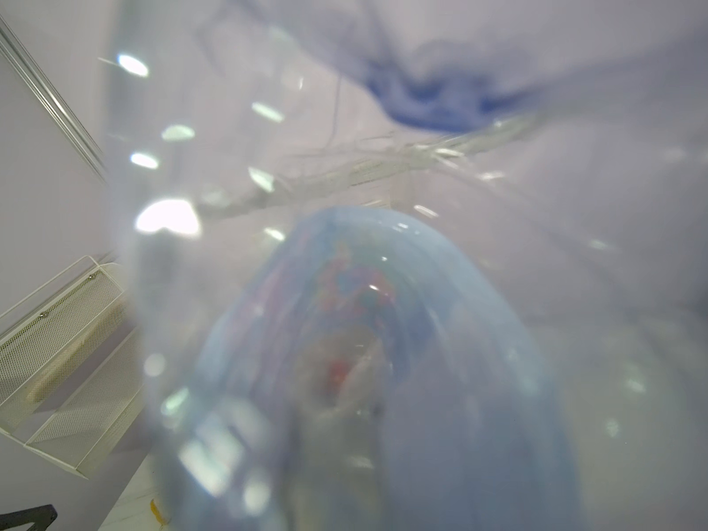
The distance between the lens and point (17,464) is 55.2 centimetres.
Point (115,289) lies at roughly 71.7 centimetres from the camera.
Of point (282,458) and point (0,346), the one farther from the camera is point (0,346).
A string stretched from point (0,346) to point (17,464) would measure 22.1 centimetres.
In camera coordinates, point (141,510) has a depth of 62.4 centimetres.
